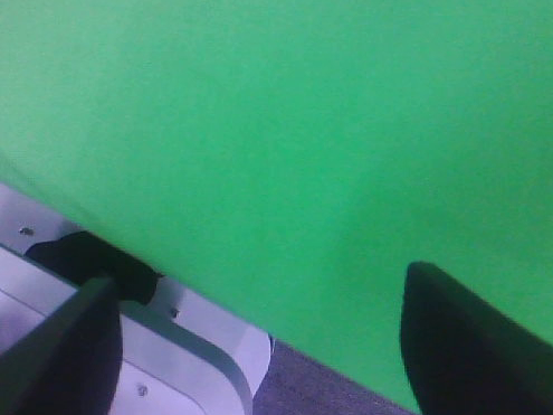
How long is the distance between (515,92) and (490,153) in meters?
0.032

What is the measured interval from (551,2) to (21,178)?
0.296m

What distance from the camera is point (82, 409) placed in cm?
9.8

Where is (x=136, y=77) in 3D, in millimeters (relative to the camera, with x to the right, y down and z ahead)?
(-77, -72, 301)

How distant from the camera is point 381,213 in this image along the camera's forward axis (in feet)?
0.963

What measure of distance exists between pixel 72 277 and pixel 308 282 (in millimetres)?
372

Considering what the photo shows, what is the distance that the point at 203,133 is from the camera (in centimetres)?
30.0

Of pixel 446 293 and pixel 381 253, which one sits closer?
pixel 446 293

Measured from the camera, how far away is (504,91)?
0.915 feet

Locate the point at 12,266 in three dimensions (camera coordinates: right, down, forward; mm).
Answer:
(-256, 57, 540)

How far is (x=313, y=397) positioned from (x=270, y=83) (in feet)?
3.255

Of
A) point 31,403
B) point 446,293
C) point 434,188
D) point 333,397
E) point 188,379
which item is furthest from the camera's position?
point 333,397

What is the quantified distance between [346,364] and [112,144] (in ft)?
0.573

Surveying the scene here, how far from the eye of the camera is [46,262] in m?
0.598

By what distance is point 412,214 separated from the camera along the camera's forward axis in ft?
0.957

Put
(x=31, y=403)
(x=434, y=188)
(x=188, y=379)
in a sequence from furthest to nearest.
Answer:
(x=188, y=379) > (x=434, y=188) > (x=31, y=403)

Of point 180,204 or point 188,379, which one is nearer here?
point 180,204

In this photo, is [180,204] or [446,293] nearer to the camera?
[446,293]

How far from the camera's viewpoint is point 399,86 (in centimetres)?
28.4

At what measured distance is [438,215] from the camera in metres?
0.290

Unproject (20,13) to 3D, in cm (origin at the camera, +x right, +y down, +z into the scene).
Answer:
(-14.5, -10.9, 30.5)

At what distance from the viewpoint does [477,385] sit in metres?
0.089

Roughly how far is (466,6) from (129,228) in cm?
21.2
